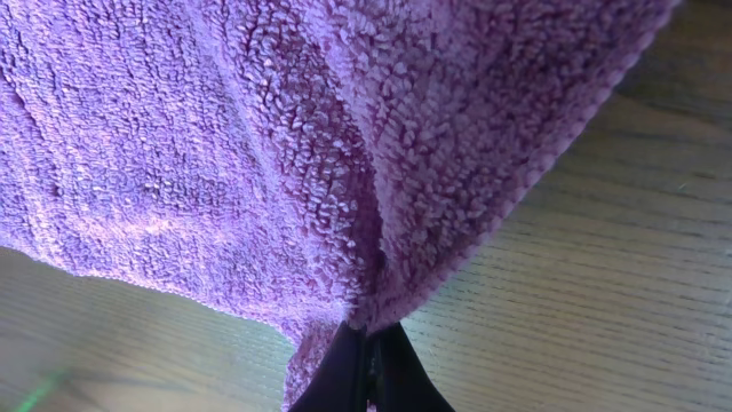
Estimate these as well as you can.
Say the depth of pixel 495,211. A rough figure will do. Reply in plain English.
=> I'd estimate 8 cm.
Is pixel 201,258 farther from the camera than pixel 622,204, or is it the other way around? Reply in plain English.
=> Pixel 201,258, I'd say.
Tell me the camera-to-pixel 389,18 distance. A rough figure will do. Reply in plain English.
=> I'd estimate 8 cm.
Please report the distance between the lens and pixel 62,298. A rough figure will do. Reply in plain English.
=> Somewhere near 19 cm.
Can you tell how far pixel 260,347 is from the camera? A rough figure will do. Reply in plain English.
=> It's roughly 17 cm from the lens.
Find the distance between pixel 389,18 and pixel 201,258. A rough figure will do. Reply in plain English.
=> roughly 10 cm
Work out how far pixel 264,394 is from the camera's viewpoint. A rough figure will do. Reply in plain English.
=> 19 cm.
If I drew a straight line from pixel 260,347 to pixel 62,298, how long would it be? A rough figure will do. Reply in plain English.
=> It comes to 11 cm.
